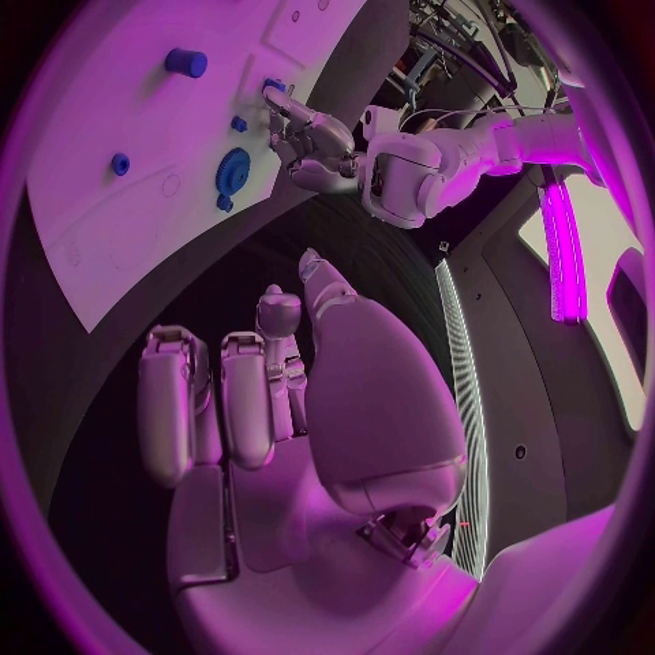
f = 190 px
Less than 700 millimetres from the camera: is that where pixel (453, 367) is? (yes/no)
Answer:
no
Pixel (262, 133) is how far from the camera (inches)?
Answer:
The camera is 8.4 inches from pixel (262, 133).
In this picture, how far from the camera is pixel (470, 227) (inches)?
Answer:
I'd estimate 89.7 inches.
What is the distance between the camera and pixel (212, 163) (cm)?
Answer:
17.3 centimetres, roughly.
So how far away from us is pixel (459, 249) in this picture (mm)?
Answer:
Around 2450 millimetres.
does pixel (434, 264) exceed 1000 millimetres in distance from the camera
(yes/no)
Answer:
yes
